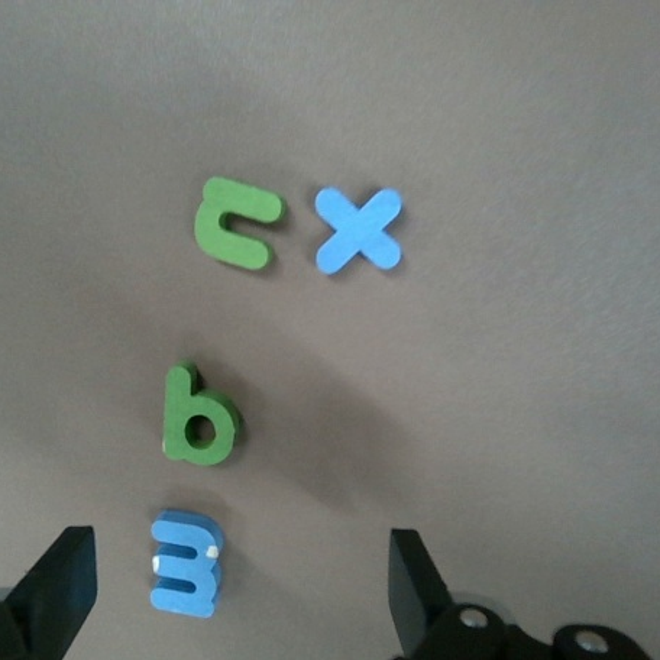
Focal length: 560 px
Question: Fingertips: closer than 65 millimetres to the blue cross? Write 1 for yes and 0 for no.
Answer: 0

